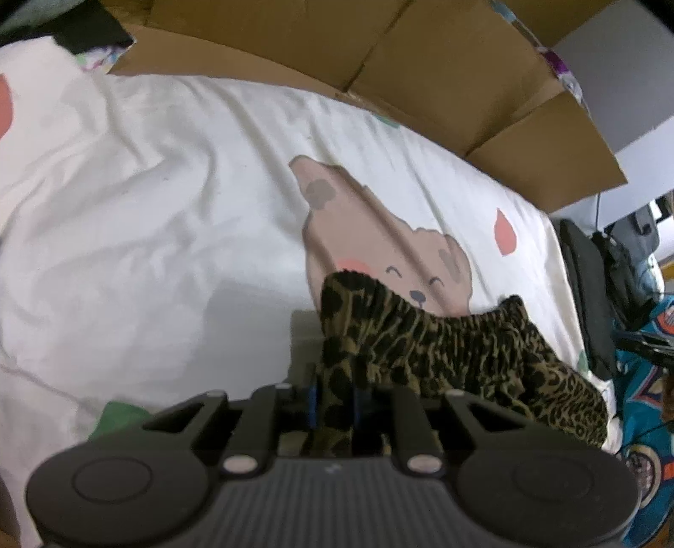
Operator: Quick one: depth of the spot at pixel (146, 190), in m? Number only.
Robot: 0.155
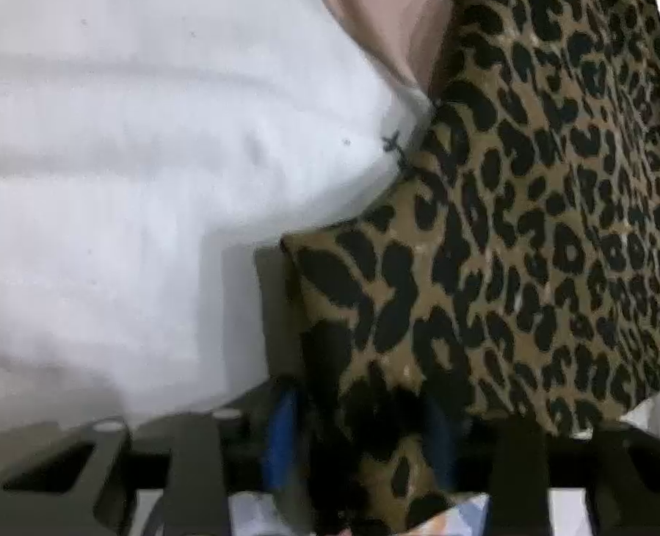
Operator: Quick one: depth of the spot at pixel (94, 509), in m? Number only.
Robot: 0.066
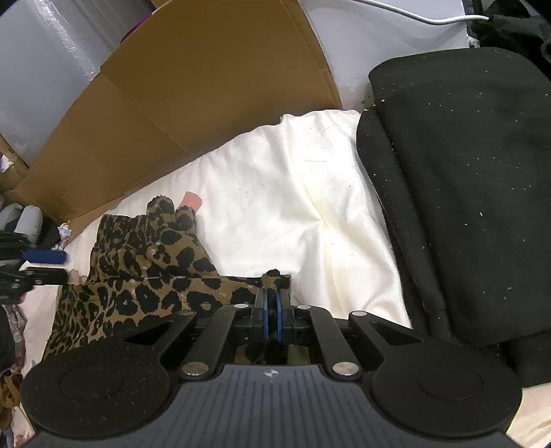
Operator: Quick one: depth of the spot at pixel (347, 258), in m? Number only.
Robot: 0.173
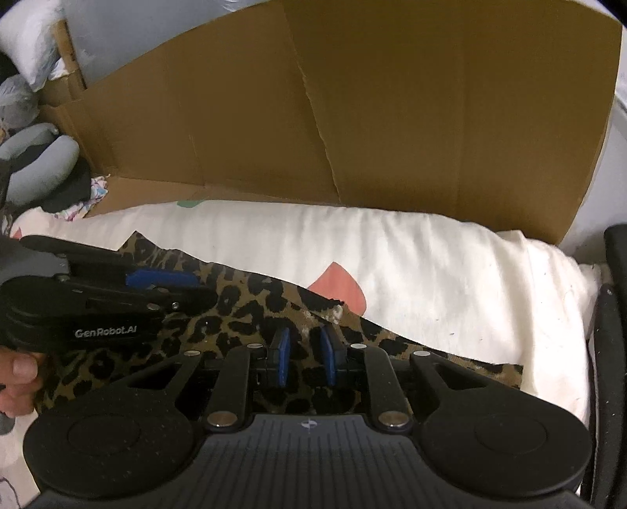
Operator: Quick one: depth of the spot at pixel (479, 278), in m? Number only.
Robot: 0.184
